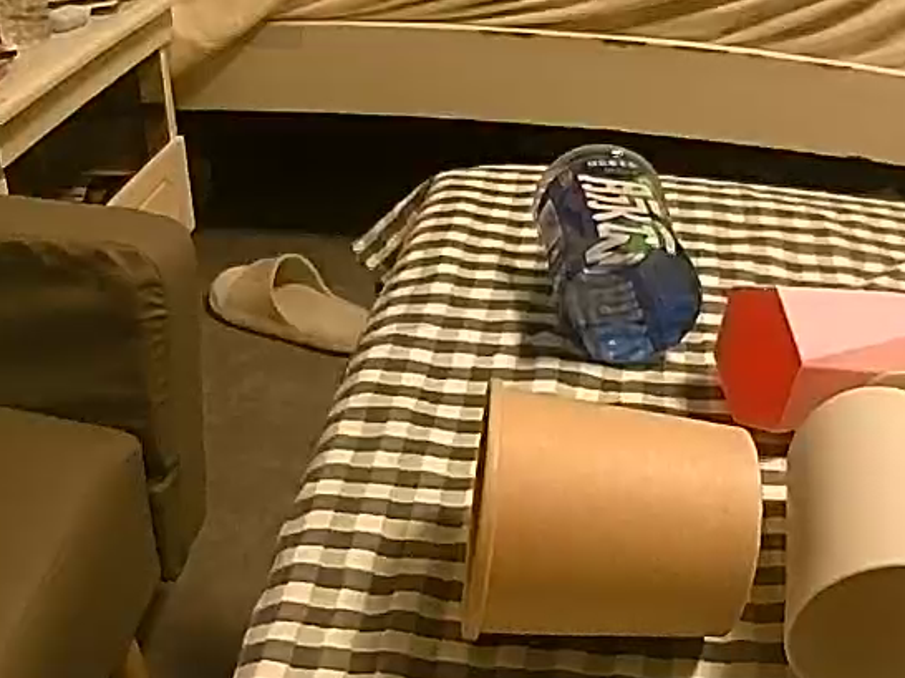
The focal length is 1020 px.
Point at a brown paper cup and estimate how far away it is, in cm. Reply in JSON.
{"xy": [614, 523], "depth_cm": 30.7}
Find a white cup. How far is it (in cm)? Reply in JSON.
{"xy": [889, 589], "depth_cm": 29.8}
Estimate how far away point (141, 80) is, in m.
1.274
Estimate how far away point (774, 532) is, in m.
0.397
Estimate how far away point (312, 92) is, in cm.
137.6
